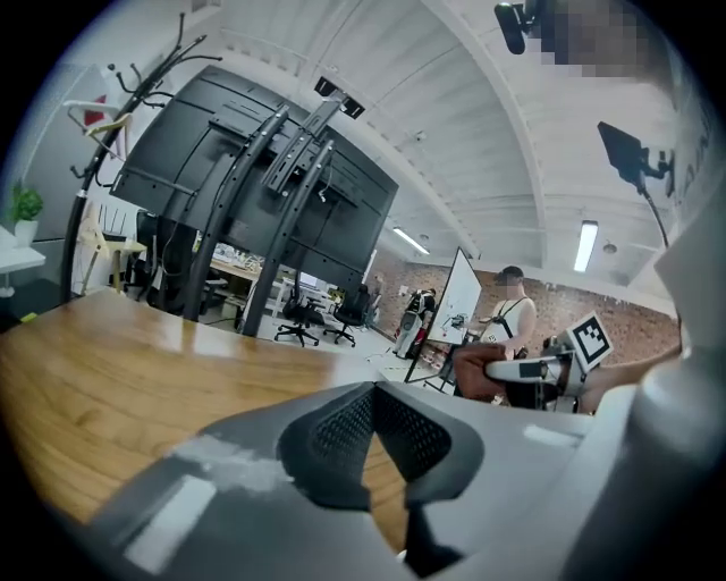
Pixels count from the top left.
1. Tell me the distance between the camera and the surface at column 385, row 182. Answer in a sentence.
The camera is 2.7 ft from the surface at column 385, row 182.
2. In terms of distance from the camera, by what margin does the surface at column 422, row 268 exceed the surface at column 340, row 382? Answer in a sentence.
The gap is 12.2 ft.
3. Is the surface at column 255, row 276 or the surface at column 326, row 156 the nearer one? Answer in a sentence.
The closer one is the surface at column 326, row 156.
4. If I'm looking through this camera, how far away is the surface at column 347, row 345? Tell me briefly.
Roughly 9.3 ft.
